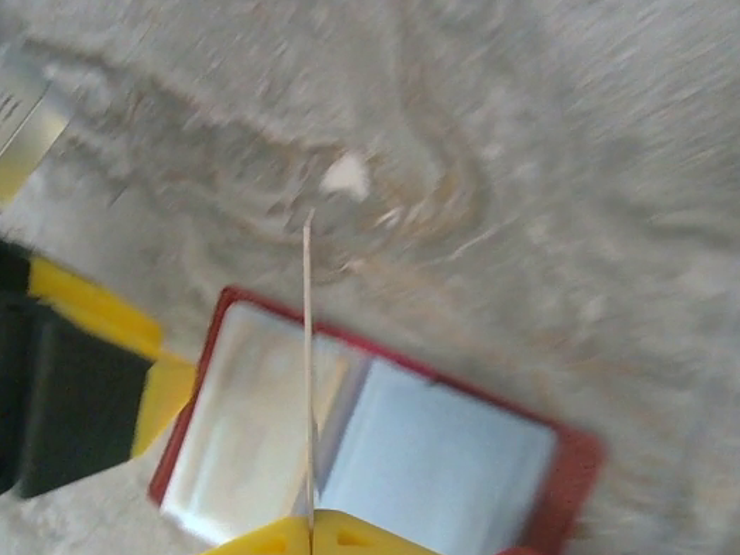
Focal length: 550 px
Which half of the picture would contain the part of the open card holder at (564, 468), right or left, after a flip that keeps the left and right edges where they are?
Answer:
right
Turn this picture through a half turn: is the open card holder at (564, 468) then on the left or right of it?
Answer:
left
